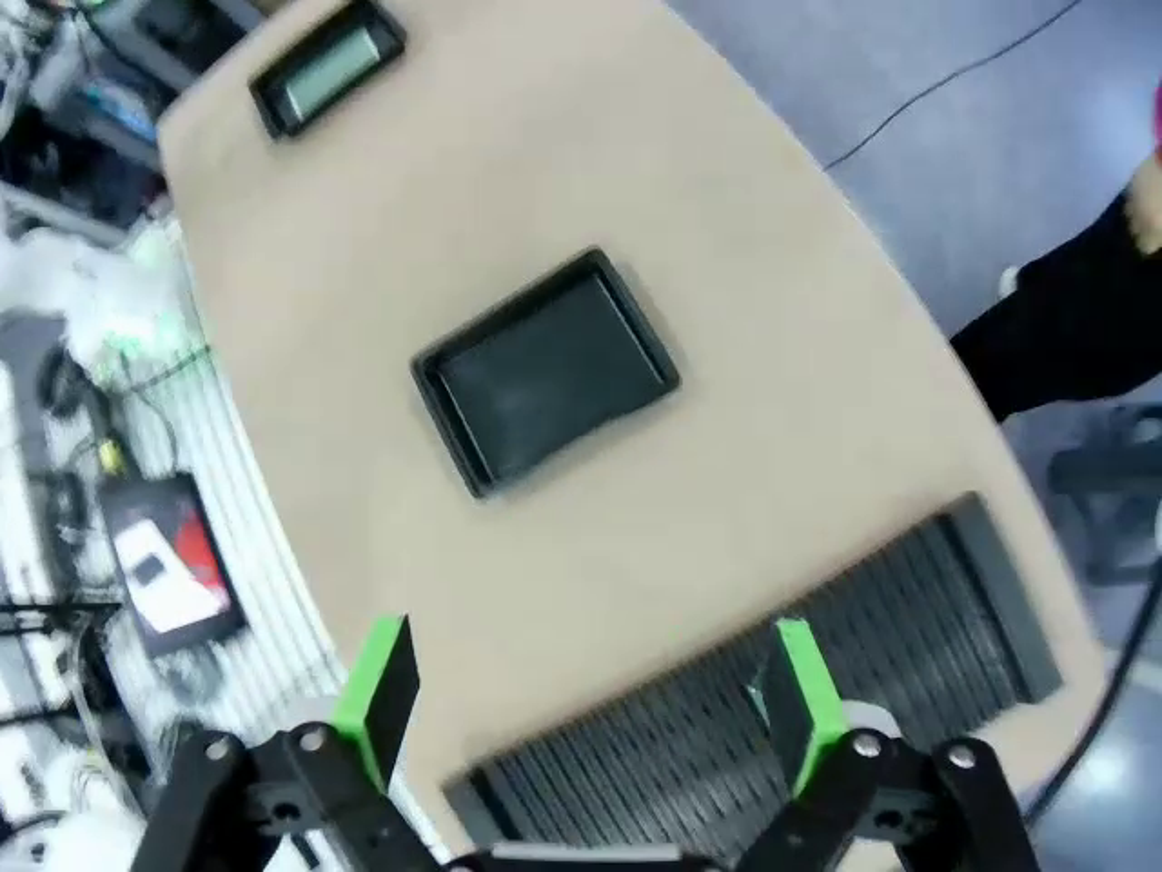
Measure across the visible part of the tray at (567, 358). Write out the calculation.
True span ~ 12.7 cm
Opposite edges: (501, 301), (576, 436)
Apparent span = sqrt((576 - 501)**2 + (436 - 301)**2) = 154 px
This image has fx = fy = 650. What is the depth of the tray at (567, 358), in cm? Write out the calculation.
Depth = focal length * true span / apparent span = 650 * 12.7 / 154 = 53.6 cm
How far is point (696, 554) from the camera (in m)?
0.50
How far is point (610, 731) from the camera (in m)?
0.48
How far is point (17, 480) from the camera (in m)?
0.85
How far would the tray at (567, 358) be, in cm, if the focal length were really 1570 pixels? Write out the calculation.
Depth = focal length * true span / apparent span = 1570 * 12.7 / 154 = 129.5 cm
